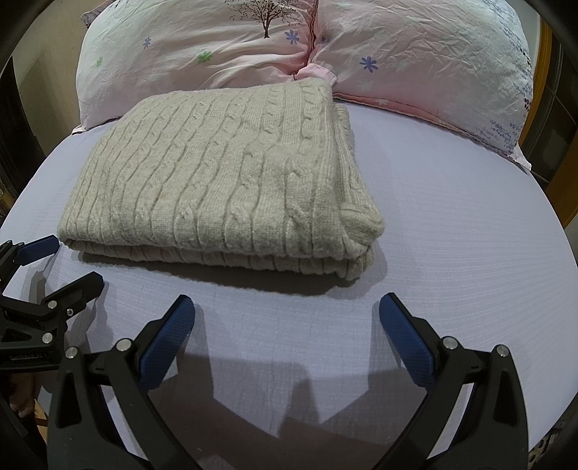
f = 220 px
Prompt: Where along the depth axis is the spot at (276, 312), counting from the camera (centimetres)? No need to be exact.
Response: 11

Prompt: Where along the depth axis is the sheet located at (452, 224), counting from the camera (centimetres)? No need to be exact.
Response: 14

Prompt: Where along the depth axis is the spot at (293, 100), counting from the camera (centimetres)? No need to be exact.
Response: 14

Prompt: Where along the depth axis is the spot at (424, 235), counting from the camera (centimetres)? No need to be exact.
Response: 13

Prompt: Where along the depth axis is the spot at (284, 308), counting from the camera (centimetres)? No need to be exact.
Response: 11

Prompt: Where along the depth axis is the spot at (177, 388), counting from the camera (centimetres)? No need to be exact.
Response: 8

